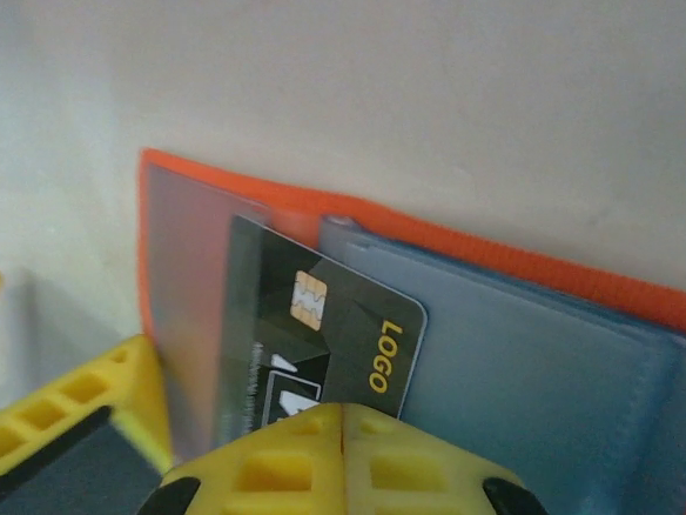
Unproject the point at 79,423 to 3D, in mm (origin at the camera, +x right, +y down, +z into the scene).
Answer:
(-65, 41, 111)

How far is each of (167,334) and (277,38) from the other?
0.317ft

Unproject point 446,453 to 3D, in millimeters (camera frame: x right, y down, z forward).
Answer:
(16, 30, 71)

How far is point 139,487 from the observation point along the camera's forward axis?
4.91 inches

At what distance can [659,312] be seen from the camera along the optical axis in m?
0.07

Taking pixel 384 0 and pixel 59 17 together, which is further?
pixel 59 17

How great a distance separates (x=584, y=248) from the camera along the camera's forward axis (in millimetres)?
76

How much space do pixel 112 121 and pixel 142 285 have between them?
54 mm

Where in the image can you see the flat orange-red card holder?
(572, 279)

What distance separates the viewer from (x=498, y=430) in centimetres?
8.4

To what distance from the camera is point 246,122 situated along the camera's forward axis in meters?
0.11

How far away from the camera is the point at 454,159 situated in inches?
3.36

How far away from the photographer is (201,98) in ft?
0.40

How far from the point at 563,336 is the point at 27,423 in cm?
12.2

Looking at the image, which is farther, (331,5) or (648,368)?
(331,5)

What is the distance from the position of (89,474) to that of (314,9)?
119 millimetres

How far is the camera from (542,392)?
7.8cm

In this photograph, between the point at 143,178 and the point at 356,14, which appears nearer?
the point at 356,14
